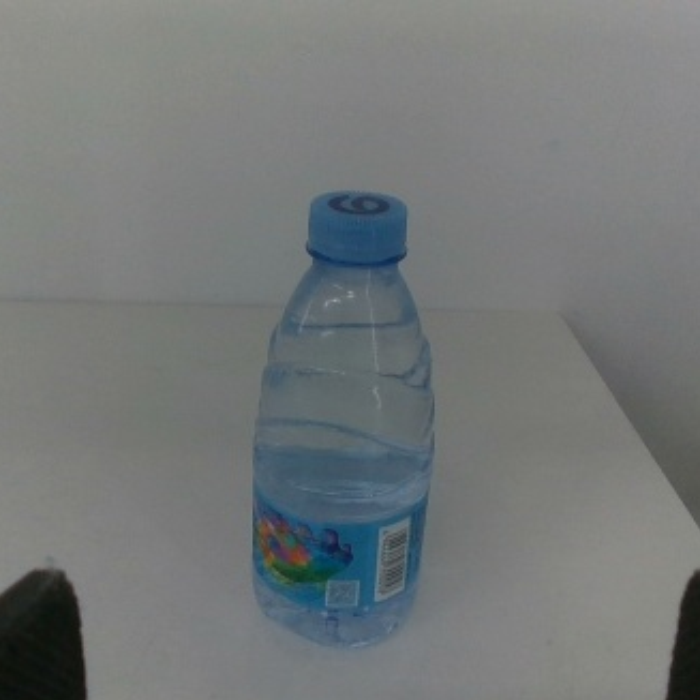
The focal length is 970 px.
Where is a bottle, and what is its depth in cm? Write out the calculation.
Position in the image: (343, 418)
Opposite edges: (259, 411), (432, 426)
Apparent size = sqrt((432 - 259)^2 + (426 - 411)^2) = 174 px
Physical size: about 6.1 cm
Depth = focal length * physical size / apparent size = 970 * 6.1 / 174 = 34.0 cm
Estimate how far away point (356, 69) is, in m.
0.565
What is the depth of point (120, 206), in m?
0.600
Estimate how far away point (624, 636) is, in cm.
38.1
